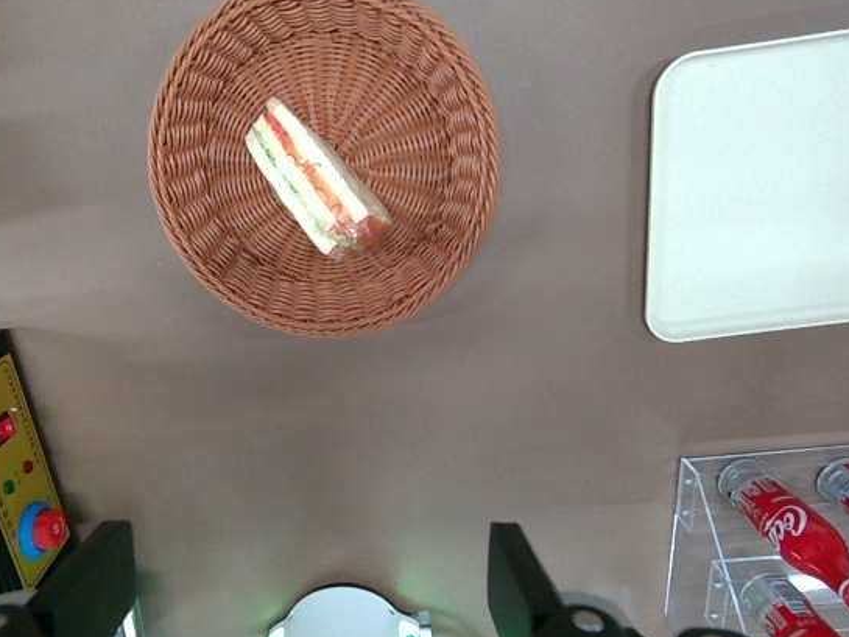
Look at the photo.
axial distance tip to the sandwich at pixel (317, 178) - 0.324 metres
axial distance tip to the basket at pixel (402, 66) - 0.387 metres
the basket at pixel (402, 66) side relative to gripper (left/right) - right
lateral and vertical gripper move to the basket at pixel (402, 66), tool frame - 0.050 metres right / 0.221 metres up
